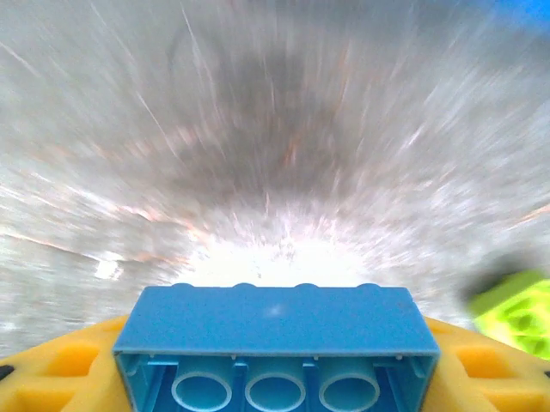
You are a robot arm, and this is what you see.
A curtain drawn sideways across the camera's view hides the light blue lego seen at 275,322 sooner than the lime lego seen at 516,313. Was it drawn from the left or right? Left.
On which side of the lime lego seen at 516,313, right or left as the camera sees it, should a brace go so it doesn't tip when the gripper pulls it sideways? Left.
